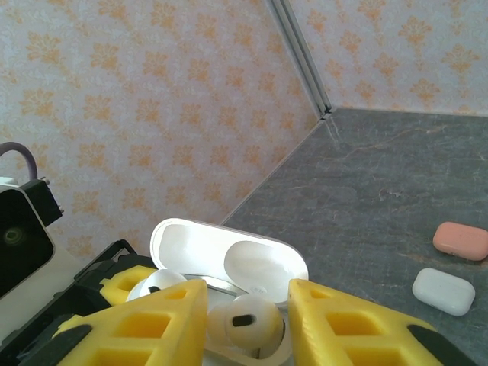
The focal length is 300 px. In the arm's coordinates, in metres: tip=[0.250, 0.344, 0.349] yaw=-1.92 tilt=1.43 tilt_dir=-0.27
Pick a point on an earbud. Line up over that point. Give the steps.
Earbud: pixel (242, 330)
Spot straight below the gripper: (248, 292)
Offset right in the image ≈ -0.002 m
Offset up in the image ≈ -0.011 m
Image right, in the arm's axes = (cos(yaw), sin(yaw)) = (cos(-1.92), sin(-1.92)) = (-0.342, -0.940)
Image up, in the arm's axes = (-sin(yaw), cos(yaw)) = (0.940, -0.342)
Move = offset right × image right + offset up × image up = -0.002 × (-0.342, -0.940) + (-0.011) × (0.940, -0.342) = (-0.010, 0.006) m
New position = tip + move = (0.250, 0.344) + (-0.010, 0.006) = (0.240, 0.350) m
Distance to move = √((-0.010)² + 0.006²) = 0.012 m
Lined up already (within 0.02 m)? 0.012 < 0.02, so yes
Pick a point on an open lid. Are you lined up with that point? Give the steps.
Open lid: pixel (229, 255)
Spot straight below the gripper: (248, 292)
Offset right in the image ≈ -0.009 m
Offset up in the image ≈ 0.018 m
Image right, in the arm's axes = (cos(yaw), sin(yaw)) = (cos(-1.92), sin(-1.92)) = (-0.342, -0.940)
Image up, in the arm's axes = (-sin(yaw), cos(yaw)) = (0.940, -0.342)
Move = offset right × image right + offset up × image up = -0.009 × (-0.342, -0.940) + 0.018 × (0.940, -0.342) = (0.020, 0.002) m
New position = tip + move = (0.250, 0.344) + (0.020, 0.002) = (0.270, 0.346) m
Distance to move = √(0.020² + 0.002²) = 0.02010 m
Lined up (within 0.02 m)? 0.02010 ≥ 0.02, so no
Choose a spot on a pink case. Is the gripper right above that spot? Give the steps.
Pink case: pixel (461, 240)
Spot straight below the gripper: (248, 292)
Offset right in the image ≈ 0.142 m
Offset up in the image ≈ 0.206 m
Image right, in the arm's axes = (cos(yaw), sin(yaw)) = (cos(-1.92), sin(-1.92)) = (-0.342, -0.940)
Image up, in the arm's axes = (-sin(yaw), cos(yaw)) = (0.940, -0.342)
Move = offset right × image right + offset up × image up = 0.142 × (-0.342, -0.940) + 0.206 × (0.940, -0.342) = (0.145, -0.204) m
New position = tip + move = (0.250, 0.344) + (0.145, -0.204) = (0.395, 0.140) m
Distance to move = √(0.145² + (-0.204)²) = 0.250 m
Lined up (within 0.02 m)? 0.250 ≥ 0.02, so no
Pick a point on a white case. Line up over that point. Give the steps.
White case: pixel (442, 290)
Spot straight below the gripper: (248, 292)
Offset right in the image ≈ 0.091 m
Offset up in the image ≈ 0.152 m
Image right, in the arm's axes = (cos(yaw), sin(yaw)) = (cos(-1.92), sin(-1.92)) = (-0.342, -0.940)
Image up, in the arm's axes = (-sin(yaw), cos(yaw)) = (0.940, -0.342)
Move = offset right × image right + offset up × image up = 0.091 × (-0.342, -0.940) + 0.152 × (0.940, -0.342) = (0.112, -0.138) m
New position = tip + move = (0.250, 0.344) + (0.112, -0.138) = (0.362, 0.206) m
Distance to move = √(0.112² + (-0.138)²) = 0.178 m
Lined up already (within 0.02 m)? 0.178 ≥ 0.02, so no
